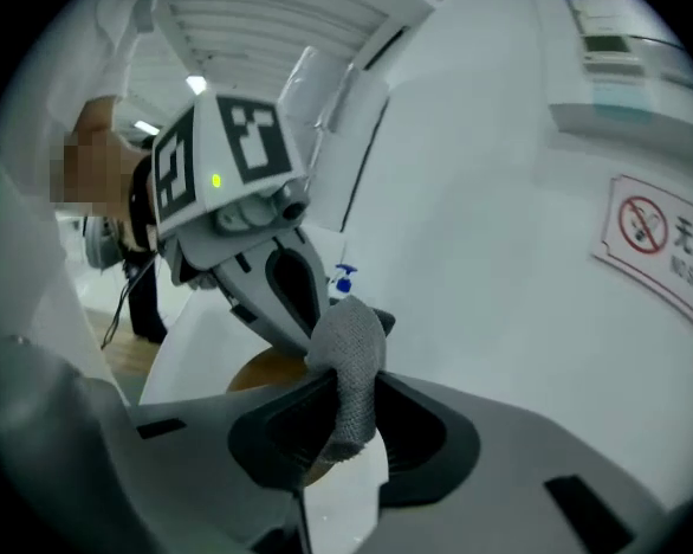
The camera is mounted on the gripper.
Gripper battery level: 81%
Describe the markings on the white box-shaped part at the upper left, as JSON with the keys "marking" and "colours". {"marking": "square fiducial marker patterns", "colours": ["black", "white"]}
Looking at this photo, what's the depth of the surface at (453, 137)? about 28.2 cm
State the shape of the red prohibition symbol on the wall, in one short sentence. The symbol is a circle with a diagonal bar across it.
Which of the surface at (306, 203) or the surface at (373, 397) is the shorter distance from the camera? the surface at (373, 397)
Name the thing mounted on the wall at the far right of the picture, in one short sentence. It is a no-smoking sign.
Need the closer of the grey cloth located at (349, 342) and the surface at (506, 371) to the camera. the grey cloth located at (349, 342)
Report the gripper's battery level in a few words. 81% battery
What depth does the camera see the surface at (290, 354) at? about 12.7 cm
